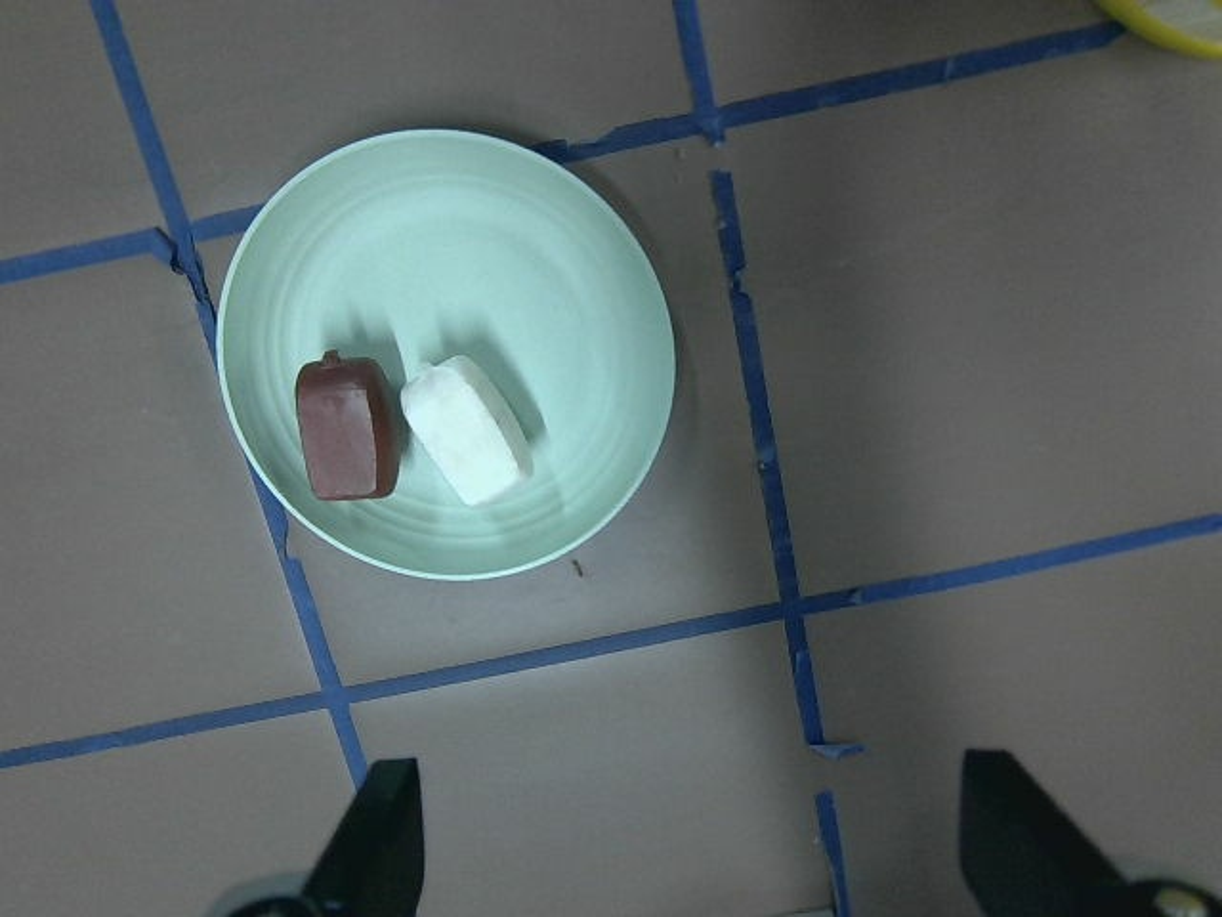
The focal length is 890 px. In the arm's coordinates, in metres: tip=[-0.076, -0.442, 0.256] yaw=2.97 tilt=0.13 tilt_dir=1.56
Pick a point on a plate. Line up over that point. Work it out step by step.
Plate: pixel (422, 247)
Going straight down, the gripper lands at: (634, 454)
Gap right in the image ≈ -0.092 m
Gap up in the image ≈ 0.094 m
Image right, in the arm's axes = (cos(yaw), sin(yaw)) = (cos(2.97), sin(2.97)) = (-0.985, 0.171)
Image up, in the arm's axes = (-sin(yaw), cos(yaw)) = (-0.171, -0.985)
Move = gap right × image right + gap up × image up = -0.092 × (-0.985, 0.171) + 0.094 × (-0.171, -0.985) = (0.075, -0.108) m
Target = tip + move = (-0.076, -0.442) + (0.075, -0.108) = (-0.001, -0.550) m
Distance to move = √(0.075² + (-0.108)²) = 0.131 m
Lined up to begin with (within 0.02 m)? 0.131 ≥ 0.02, so no
